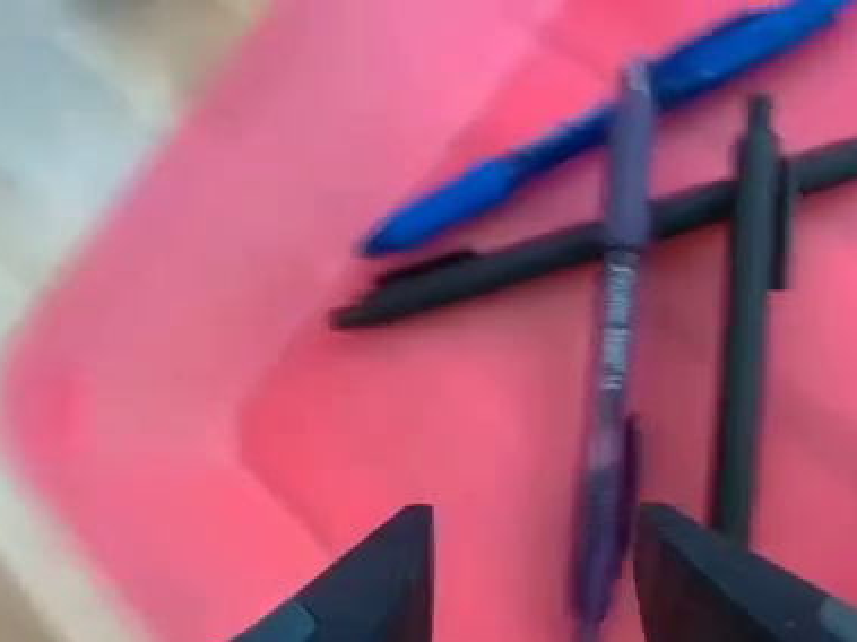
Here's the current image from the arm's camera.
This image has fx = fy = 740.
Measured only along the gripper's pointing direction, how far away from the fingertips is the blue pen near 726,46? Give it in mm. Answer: 92 millimetres
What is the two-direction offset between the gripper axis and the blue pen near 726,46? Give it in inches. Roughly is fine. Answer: 2 inches to the right, then 3 inches up
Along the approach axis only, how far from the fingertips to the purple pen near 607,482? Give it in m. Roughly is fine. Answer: 0.05 metres
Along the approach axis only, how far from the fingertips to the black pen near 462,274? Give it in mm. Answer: 89 millimetres
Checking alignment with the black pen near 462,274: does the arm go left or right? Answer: Left
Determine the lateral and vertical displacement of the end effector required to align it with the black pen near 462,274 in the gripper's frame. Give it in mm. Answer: 13 millimetres to the left, then 22 millimetres up
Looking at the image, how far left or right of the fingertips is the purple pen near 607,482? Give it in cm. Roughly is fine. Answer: 2 centimetres to the right
